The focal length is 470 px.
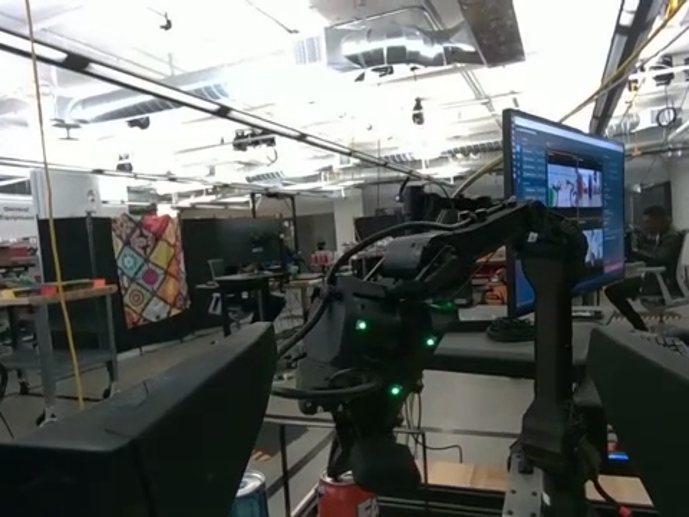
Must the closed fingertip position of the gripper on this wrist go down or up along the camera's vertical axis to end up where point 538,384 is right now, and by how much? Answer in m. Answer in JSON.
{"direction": "down", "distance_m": 0.148}

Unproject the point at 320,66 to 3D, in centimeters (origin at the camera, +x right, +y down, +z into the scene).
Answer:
(-19.0, -160.9, 394.5)

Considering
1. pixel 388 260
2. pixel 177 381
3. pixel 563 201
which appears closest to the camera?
pixel 177 381

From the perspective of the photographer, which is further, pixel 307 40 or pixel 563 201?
pixel 307 40

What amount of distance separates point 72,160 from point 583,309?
18.435ft

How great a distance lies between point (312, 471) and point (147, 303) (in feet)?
12.382

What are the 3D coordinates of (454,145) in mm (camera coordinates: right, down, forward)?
(1254, -1282, 5199)

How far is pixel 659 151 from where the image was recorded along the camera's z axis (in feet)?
15.740

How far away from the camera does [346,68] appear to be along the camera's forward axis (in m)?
3.810

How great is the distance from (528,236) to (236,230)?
3965 mm

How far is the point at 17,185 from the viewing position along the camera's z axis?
5823mm

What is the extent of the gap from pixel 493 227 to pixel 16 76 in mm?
5614

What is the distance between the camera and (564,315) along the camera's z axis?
57.1cm

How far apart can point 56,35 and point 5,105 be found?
241.4cm

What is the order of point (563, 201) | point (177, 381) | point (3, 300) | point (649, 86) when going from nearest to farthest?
point (177, 381), point (563, 201), point (3, 300), point (649, 86)

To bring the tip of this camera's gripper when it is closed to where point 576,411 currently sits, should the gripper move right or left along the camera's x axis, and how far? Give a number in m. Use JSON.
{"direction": "right", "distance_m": 0.288}

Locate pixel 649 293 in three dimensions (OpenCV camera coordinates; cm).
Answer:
(293.9, 33.9, 418.2)

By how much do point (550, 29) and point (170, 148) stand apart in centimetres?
425.0

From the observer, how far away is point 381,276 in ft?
1.472

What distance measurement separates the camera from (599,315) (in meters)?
1.195

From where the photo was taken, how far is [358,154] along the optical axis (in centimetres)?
537.6

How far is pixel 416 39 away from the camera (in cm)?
360.0

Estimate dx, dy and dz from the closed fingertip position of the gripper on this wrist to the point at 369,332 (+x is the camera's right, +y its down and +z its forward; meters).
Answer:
(0.000, 0.041, 0.278)

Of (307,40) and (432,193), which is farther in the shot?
(307,40)

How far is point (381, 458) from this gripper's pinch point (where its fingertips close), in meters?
0.332

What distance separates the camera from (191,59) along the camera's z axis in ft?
13.382

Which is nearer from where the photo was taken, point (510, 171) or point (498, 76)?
point (510, 171)
